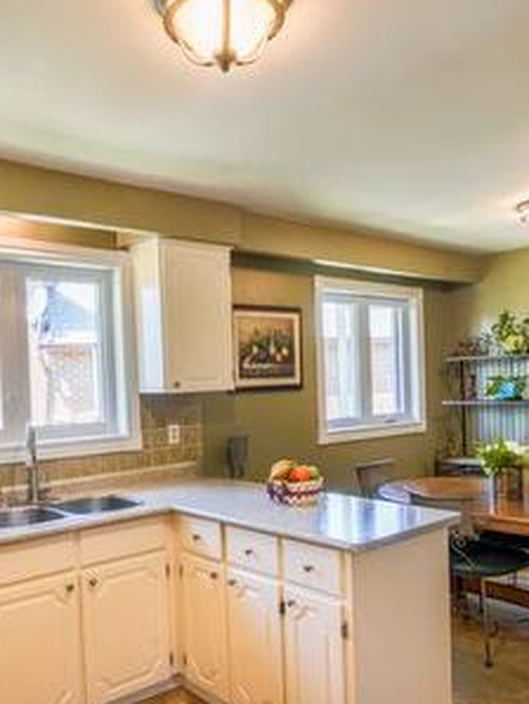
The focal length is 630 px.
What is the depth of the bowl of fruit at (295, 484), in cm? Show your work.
Endpoints: (266, 481), (324, 481)
Physical span ≈ 24.2 cm
Apparent span = 324 - 266 = 58 px
Depth = focal length × physical span / apparent span = 630 × 24.2 / 58 = 262.9 cm
